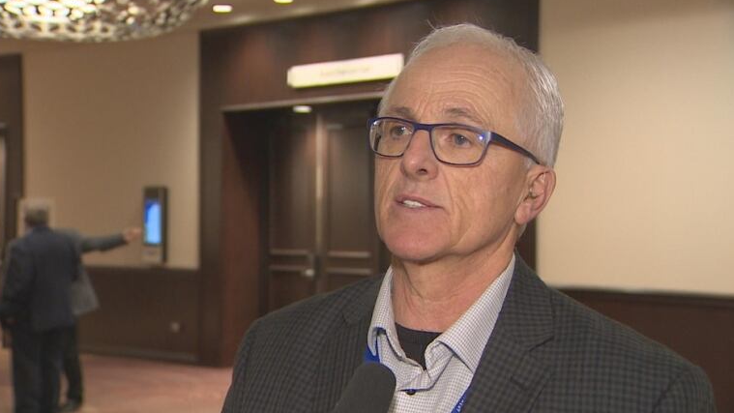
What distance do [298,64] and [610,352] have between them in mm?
7881

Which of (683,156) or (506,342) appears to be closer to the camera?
(506,342)

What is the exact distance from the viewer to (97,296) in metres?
10.7

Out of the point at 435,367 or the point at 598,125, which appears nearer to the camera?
the point at 435,367

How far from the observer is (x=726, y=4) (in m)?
6.54

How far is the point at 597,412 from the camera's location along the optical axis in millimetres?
1412

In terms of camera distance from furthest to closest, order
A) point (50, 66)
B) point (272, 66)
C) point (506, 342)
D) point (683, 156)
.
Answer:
1. point (50, 66)
2. point (272, 66)
3. point (683, 156)
4. point (506, 342)

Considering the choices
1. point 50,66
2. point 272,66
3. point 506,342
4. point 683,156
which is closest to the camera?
point 506,342

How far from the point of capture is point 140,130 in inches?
408

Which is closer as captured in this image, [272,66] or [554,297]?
[554,297]

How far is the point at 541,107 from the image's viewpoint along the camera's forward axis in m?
1.66

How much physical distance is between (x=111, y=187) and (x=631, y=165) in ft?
20.6

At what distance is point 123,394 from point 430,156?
284 inches

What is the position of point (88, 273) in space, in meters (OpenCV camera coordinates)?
(-3.38, 0.81, 10.79)

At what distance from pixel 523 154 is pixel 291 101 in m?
7.61

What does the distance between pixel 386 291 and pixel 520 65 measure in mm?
497

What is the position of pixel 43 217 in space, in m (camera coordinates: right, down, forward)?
(-2.48, 0.08, 6.80)

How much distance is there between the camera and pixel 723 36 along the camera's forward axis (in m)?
6.57

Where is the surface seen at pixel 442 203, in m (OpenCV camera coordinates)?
(0.13, -0.01, 1.55)

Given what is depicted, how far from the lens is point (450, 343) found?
1.54m

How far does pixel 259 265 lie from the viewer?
32.4 feet

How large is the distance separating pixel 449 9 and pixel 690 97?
231 cm

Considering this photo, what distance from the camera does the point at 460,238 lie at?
5.20ft
